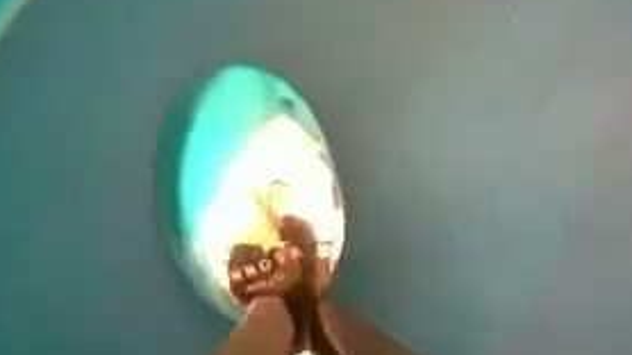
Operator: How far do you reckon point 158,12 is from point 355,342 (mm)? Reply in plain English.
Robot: Around 59 millimeters.
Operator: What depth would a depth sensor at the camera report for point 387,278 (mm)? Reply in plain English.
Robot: About 109 millimeters.
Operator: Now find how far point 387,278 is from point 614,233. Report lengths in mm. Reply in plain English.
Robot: About 33 millimeters apart.
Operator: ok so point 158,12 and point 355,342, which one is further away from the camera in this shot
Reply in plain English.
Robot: Point 158,12 is farther.
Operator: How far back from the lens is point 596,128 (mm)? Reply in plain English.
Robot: 109 millimeters from the camera.
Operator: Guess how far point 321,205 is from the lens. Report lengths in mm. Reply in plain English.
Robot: Somewhere near 107 millimeters.
